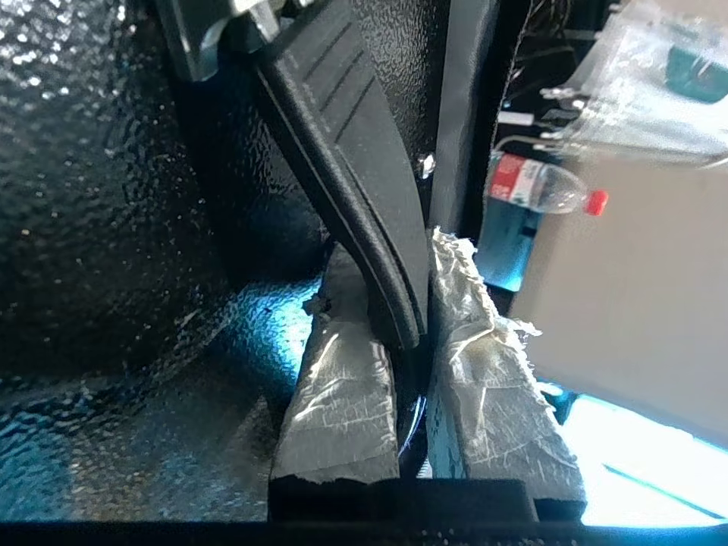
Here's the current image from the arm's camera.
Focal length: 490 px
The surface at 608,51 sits 53.6 centimetres from the camera.
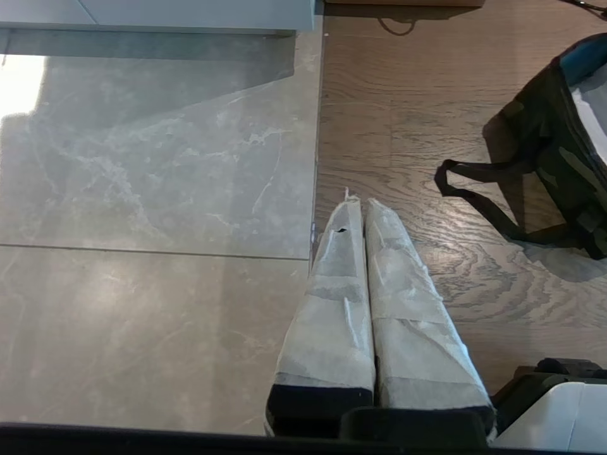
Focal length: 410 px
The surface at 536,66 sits 73.5 centimetres from the camera.
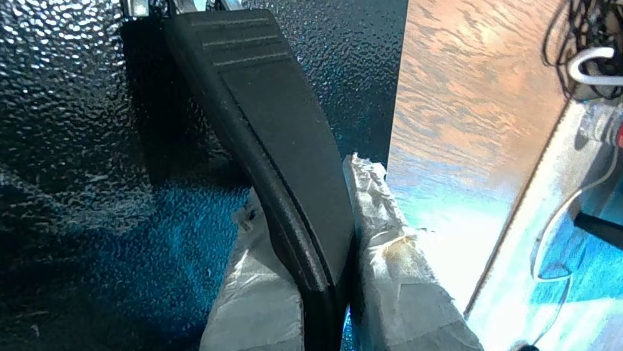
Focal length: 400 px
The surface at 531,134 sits 74.4 centimetres from the camera.
